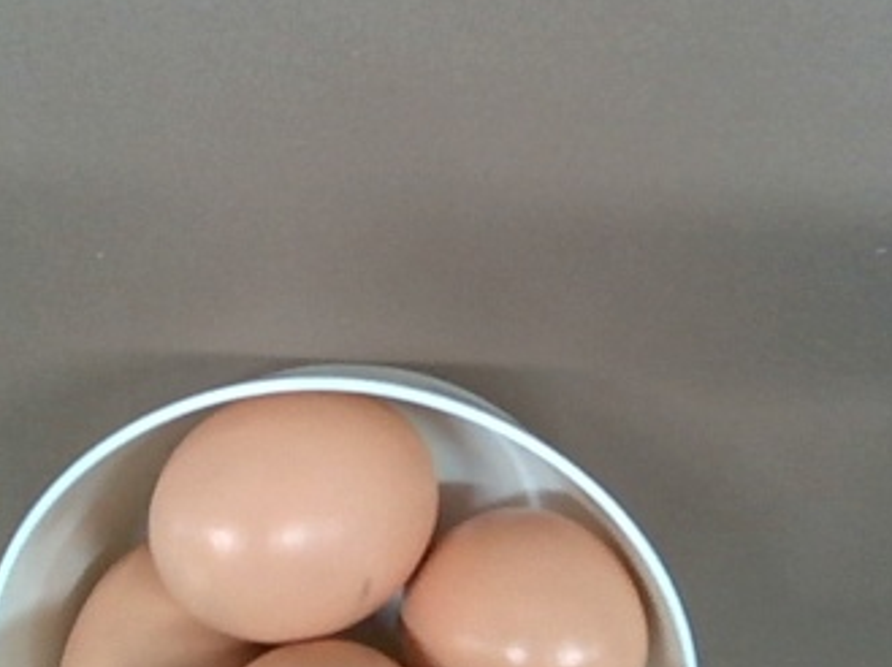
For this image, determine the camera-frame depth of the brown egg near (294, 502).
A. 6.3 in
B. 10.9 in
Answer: A. 6.3 in
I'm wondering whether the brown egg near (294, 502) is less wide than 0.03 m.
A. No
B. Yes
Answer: A. No
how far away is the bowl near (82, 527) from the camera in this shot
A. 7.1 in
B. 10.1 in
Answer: A. 7.1 in
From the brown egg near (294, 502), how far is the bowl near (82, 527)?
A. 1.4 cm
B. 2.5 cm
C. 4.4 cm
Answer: C. 4.4 cm
